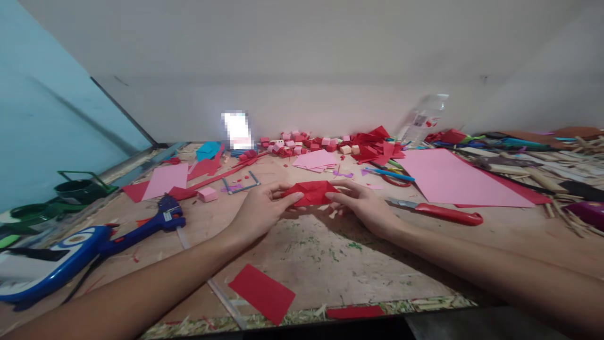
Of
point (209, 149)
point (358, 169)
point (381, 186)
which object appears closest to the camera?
point (381, 186)

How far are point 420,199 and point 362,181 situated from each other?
13.2 centimetres

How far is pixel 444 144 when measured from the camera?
58.9 cm

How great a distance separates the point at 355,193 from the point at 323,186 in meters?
0.06

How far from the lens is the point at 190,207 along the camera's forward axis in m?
0.32

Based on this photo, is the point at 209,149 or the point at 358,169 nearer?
the point at 358,169

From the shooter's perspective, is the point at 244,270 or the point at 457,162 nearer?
the point at 244,270

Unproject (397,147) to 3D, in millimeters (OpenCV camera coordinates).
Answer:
(347, -111, 534)

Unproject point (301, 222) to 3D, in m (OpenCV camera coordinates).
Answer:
(0.000, 0.132, 0.287)

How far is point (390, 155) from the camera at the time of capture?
0.49 meters

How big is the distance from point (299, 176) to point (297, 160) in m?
0.10

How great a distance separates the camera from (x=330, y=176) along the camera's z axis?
40.9 centimetres

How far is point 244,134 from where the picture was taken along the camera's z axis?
0.55m

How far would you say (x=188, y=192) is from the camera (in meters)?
0.34

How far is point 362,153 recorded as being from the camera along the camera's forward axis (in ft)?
1.64

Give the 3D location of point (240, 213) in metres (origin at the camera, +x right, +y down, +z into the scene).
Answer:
(-0.090, 0.085, 0.222)

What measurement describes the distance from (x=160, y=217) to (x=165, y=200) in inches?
2.02

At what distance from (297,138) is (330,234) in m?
0.42

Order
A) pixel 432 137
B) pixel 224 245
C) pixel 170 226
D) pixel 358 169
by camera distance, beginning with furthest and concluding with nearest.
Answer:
1. pixel 432 137
2. pixel 358 169
3. pixel 170 226
4. pixel 224 245

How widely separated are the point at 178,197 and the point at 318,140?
1.492 feet

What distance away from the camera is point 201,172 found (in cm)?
43.0

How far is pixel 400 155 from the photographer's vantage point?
19.92 inches
